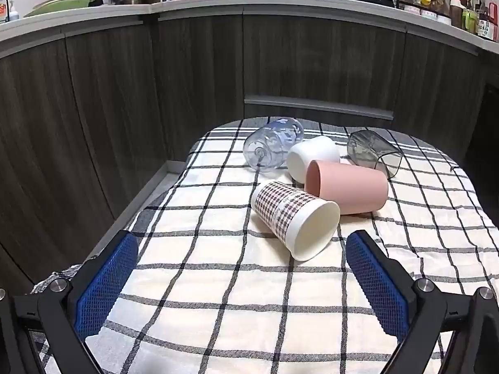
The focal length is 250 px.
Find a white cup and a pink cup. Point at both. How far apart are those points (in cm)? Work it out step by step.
White cup: pixel (312, 153), depth ≈ 36.0 cm
Pink cup: pixel (347, 185), depth ≈ 29.2 cm
Gap in the image plane ≈ 5.0 cm
Depth gap = 36.0 - 29.2 = 6.8 cm
Distance = sqrt(gap in the image plane^2 + depth gap^2) = sqrt(5.0^2 + 6.8^2) = 8.4 cm
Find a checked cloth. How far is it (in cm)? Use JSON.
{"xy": [228, 292], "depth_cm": 23.0}
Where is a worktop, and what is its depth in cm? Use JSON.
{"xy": [285, 1], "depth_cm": 70.8}
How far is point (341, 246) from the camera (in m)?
0.28
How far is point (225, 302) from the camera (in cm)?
22.0
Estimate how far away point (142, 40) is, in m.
0.85
